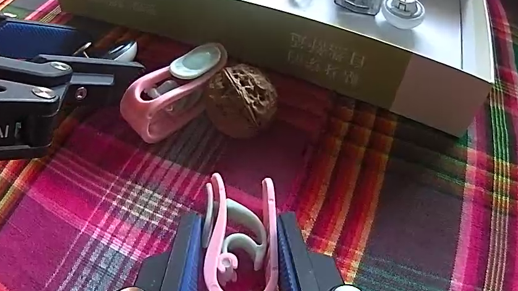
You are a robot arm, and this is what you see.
For the brown wrinkled walnut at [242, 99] to have a smaller x coordinate than the pink U-shaped plastic clip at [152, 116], which way must the x-axis increase across the image: right or left?
left
Is it accurate to tell a viewer of this photo that the brown wrinkled walnut sits on the right side of the pink U-shaped plastic clip?
yes
